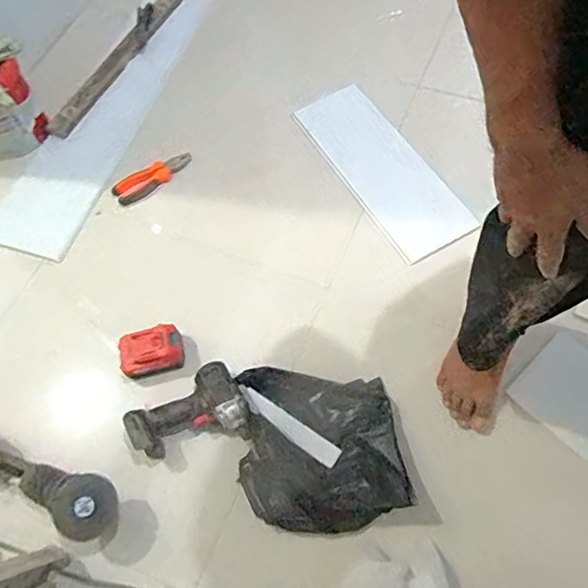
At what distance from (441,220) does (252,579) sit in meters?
0.78

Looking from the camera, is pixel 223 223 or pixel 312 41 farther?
pixel 312 41

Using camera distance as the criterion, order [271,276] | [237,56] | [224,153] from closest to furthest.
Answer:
[271,276]
[224,153]
[237,56]

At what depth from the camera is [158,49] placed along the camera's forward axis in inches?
57.26

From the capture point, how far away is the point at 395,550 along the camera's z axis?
84.6cm

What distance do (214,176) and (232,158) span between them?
6.3 cm

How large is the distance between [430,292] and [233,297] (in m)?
0.40

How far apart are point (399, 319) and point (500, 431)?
28.4 cm

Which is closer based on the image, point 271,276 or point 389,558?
point 389,558

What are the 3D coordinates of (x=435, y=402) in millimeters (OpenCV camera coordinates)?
(276, 211, 1061)

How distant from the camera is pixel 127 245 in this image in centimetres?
119.4

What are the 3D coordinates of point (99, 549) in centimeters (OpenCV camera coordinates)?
(-31.9, 41.9, 89.3)

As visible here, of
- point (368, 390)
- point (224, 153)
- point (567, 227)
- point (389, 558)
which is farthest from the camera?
point (224, 153)

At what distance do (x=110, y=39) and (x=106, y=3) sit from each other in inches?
3.80

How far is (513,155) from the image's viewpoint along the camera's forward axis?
0.47 meters

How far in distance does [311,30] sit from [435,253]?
2.662ft

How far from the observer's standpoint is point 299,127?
4.361ft

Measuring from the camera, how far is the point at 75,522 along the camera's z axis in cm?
83.3

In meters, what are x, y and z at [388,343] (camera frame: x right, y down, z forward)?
(0.191, 0.098, 1.094)

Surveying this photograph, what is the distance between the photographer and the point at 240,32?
151.5cm

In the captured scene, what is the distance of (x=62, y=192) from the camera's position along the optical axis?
1.27 meters

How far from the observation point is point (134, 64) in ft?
4.68

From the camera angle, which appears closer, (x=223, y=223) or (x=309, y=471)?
(x=309, y=471)
